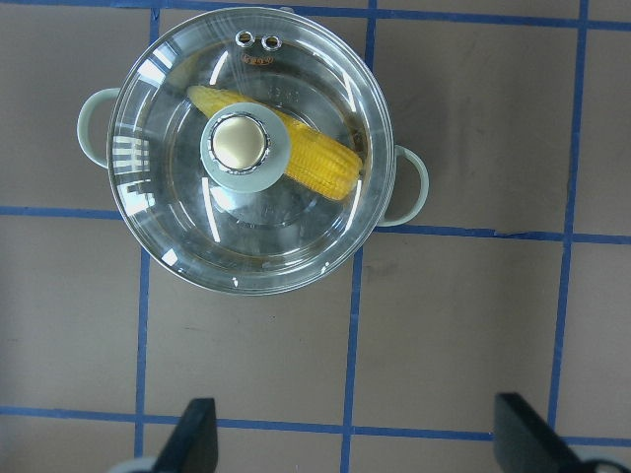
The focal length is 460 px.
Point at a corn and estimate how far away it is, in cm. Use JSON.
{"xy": [311, 166], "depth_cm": 42.0}
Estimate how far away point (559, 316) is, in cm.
52.0
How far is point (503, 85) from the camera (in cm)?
50.7
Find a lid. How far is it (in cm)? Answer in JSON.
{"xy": [297, 241], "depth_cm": 44.1}
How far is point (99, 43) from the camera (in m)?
0.510
